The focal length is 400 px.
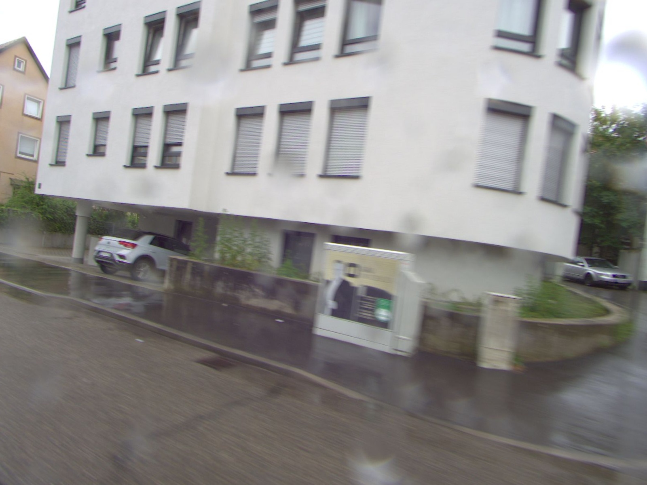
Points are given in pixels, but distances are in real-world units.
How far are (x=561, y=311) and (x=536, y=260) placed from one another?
2940 millimetres

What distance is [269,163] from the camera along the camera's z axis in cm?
1040

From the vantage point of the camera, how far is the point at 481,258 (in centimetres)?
910

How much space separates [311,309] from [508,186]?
491 centimetres

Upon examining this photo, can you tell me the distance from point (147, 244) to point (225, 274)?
4568mm

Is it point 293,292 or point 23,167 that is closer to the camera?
point 293,292

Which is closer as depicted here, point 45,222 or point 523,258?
point 523,258

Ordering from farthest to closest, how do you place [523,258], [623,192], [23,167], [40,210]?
[23,167]
[623,192]
[40,210]
[523,258]

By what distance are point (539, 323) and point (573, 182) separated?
182 inches

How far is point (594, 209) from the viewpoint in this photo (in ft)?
73.3

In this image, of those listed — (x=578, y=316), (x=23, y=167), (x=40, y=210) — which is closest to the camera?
(x=578, y=316)

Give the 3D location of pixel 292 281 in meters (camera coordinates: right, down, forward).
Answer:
(-0.63, 0.75, 7.94)

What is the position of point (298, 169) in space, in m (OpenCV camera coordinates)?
(-0.63, -1.78, 10.06)

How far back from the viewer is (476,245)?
909cm

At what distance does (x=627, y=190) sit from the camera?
899 inches

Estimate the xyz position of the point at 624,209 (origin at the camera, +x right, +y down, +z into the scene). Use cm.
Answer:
(1578, -167, 2187)

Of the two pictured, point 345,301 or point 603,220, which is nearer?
point 345,301

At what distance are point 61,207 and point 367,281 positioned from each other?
2245 centimetres

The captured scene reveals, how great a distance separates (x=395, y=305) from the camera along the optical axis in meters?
6.34

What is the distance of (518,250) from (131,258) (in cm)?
1031

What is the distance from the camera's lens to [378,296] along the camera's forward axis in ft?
21.3

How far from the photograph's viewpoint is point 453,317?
6.45 m

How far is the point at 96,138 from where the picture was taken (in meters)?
13.5
